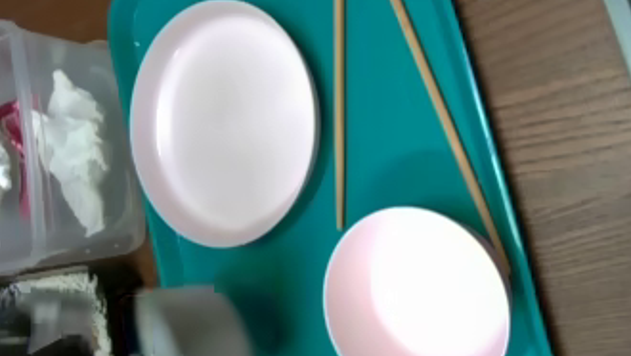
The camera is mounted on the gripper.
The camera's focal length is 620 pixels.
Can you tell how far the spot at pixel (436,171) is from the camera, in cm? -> 39.9 centimeters
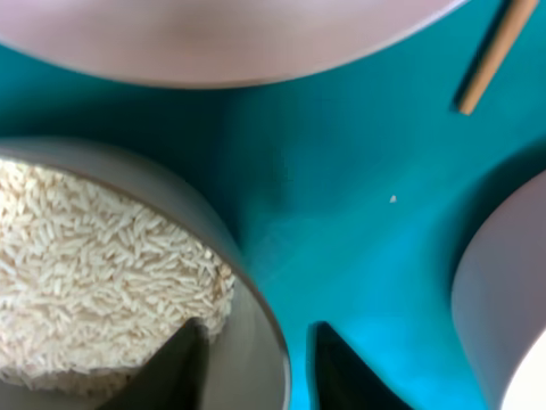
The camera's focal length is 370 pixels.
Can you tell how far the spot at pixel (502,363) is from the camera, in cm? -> 9.7 centimeters
